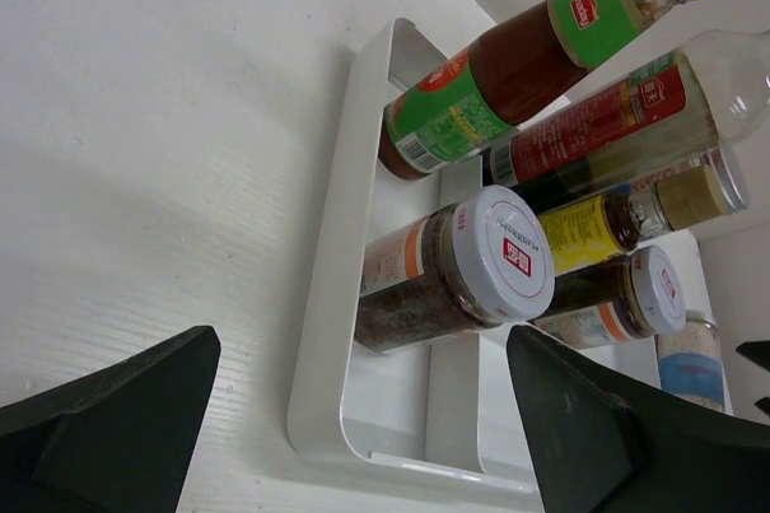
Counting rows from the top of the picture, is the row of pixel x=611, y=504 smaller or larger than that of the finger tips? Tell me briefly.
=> The row number is larger for pixel x=611, y=504.
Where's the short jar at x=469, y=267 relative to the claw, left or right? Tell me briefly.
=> Right, as far as I can tell.
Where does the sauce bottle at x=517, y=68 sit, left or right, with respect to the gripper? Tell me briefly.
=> Right.
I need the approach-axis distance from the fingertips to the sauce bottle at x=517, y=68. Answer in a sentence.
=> That'd be 6.3 in.
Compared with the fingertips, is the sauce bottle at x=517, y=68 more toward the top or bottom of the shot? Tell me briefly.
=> The sauce bottle at x=517, y=68 is closer to the top edge than the fingertips.
